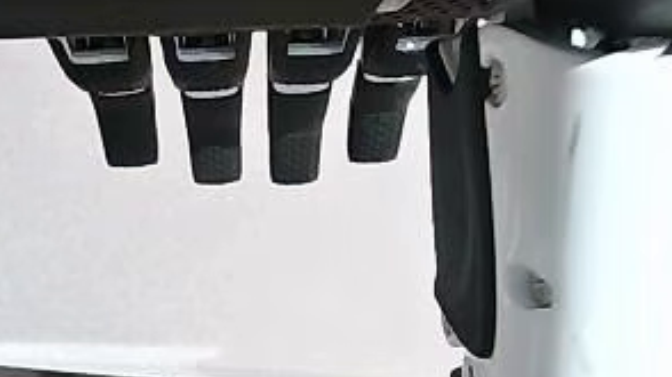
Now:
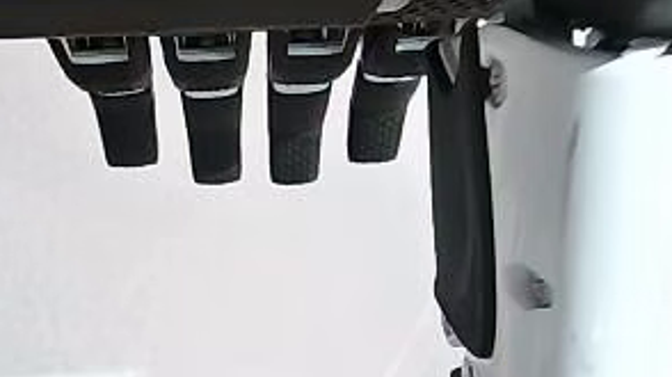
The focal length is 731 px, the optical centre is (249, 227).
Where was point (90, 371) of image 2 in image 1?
[175, 345]
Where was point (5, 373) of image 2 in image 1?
[96, 339]
